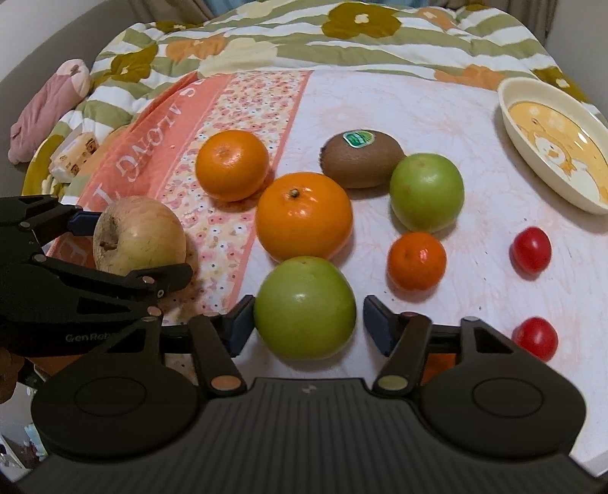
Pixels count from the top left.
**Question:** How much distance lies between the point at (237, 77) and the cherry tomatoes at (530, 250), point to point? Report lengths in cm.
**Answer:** approx. 38.2 centimetres

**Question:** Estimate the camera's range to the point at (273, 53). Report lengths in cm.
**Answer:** approx. 68.1 centimetres

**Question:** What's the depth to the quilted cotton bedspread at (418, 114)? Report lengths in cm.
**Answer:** approx. 25.5 centimetres

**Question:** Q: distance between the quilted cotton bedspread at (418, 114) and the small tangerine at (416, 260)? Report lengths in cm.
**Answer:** approx. 17.8 centimetres

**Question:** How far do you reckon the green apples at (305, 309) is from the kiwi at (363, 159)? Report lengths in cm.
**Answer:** approx. 11.2 centimetres

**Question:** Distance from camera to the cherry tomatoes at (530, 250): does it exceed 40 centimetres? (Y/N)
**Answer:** N

